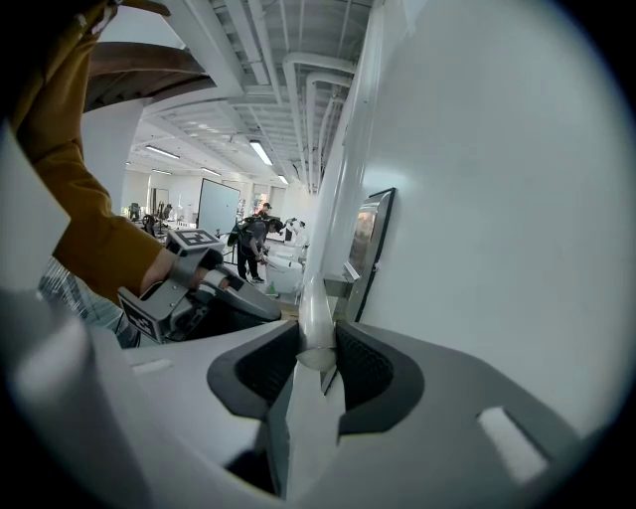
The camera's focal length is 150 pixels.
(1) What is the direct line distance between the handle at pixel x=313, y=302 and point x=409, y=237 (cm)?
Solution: 9.2 cm
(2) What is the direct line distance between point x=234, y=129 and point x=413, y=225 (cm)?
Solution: 324.1 cm
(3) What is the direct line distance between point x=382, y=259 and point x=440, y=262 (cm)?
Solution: 7.3 cm
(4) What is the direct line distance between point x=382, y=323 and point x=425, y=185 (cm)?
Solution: 11.7 cm
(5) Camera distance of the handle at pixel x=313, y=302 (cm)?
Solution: 11.8 cm
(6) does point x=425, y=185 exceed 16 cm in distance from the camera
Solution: No
